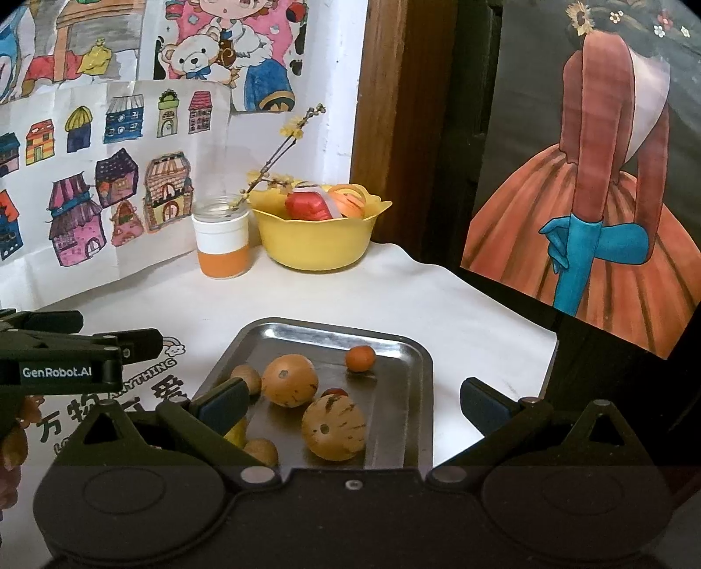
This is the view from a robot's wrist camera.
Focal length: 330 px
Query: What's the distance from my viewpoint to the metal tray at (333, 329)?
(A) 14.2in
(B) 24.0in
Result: (A)
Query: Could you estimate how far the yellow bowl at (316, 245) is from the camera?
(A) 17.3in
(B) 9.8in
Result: (A)
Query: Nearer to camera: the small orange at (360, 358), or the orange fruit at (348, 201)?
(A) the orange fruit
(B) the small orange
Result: (B)
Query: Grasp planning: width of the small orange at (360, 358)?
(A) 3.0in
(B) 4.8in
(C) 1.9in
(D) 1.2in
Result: (D)
